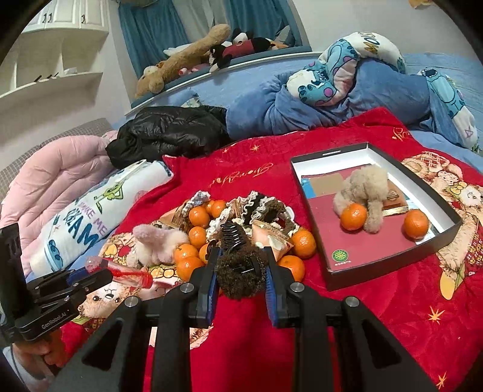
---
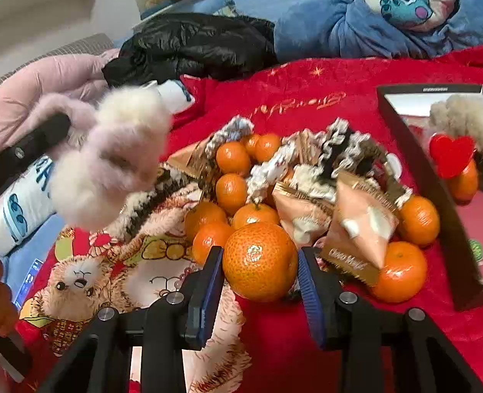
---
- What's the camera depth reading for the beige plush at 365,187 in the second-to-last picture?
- roughly 207 mm
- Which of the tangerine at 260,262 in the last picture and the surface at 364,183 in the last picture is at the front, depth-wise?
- the tangerine at 260,262 in the last picture
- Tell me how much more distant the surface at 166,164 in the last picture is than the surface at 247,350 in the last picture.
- roughly 157 mm
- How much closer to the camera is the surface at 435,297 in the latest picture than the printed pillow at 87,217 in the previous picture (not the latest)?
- 301 mm
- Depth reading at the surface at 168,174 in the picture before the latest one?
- roughly 567 mm
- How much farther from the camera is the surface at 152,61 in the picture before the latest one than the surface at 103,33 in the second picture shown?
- 192 mm
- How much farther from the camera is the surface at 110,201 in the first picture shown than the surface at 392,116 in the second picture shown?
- 220 mm
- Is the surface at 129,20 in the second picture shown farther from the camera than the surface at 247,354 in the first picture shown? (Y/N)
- Y
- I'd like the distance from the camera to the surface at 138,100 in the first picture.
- roughly 1155 mm
